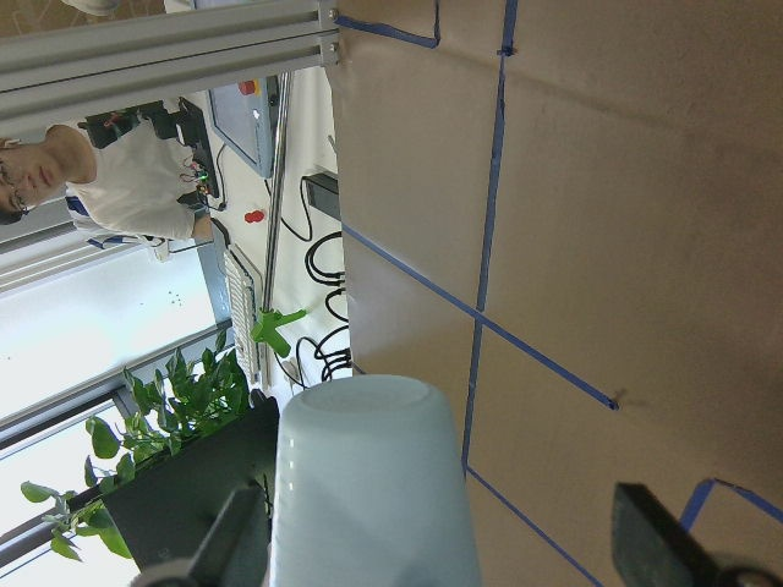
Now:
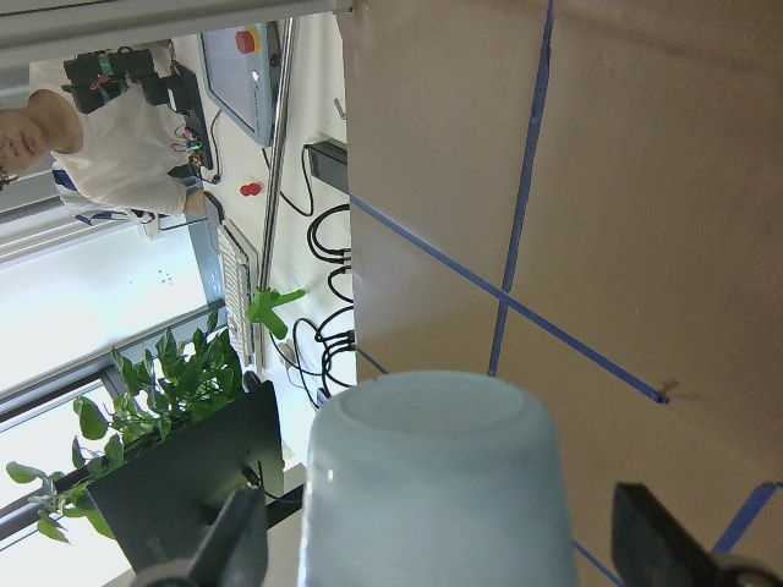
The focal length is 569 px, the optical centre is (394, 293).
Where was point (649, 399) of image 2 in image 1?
[603, 406]
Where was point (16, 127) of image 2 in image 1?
[34, 161]
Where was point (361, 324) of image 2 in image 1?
[356, 342]
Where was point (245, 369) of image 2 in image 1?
[251, 387]
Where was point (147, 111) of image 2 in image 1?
[157, 144]
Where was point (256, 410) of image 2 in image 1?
[261, 425]
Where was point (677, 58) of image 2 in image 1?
[604, 113]
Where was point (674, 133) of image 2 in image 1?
[607, 176]
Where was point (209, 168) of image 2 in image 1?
[216, 196]
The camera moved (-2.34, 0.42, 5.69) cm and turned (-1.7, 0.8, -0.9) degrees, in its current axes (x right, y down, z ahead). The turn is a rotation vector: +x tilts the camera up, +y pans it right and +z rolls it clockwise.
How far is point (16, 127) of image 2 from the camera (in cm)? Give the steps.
Same point in image 1: (34, 161)
Lens distortion: small
Without the rotation = (34, 161) rotated by (1.7, -0.8, 0.9) degrees = (22, 136)
Shift in y = 136 - 127 = 9 px, too small to triangulate
Estimated depth ~ 121.7 cm
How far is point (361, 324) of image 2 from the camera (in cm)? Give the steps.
Same point in image 1: (356, 342)
Lens distortion: small
Without the rotation = (356, 342) rotated by (1.7, -0.8, 0.9) degrees = (347, 324)
Shift in x = 347 - 361 = -14 px
Pixels from centre = 347 - 394 = -47 px
Depth = (focal length * move right - pixels from centre * move ahead) / shift = (569 * (-2.34) - (-47) * 5.69) / (-14) = (-1331.46 - (-267.43)) / (-14) = -1064.03 / (-14) = 76.0 cm
